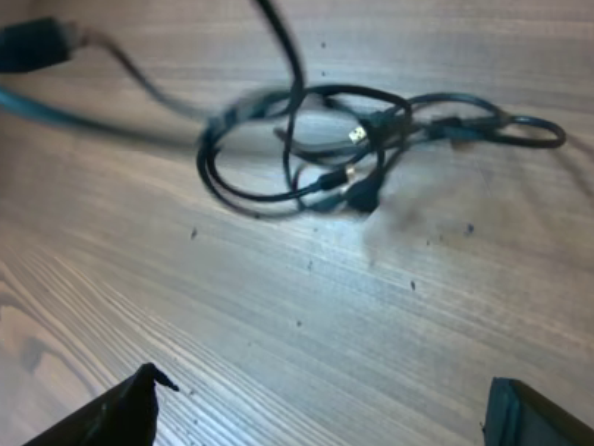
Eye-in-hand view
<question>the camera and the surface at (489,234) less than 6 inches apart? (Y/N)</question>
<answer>N.</answer>
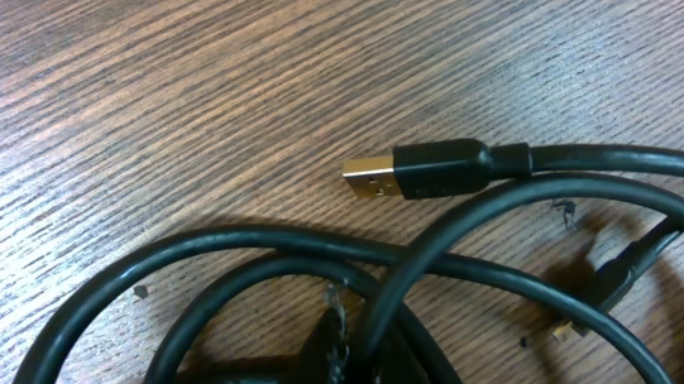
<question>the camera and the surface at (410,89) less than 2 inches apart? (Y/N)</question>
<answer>N.</answer>
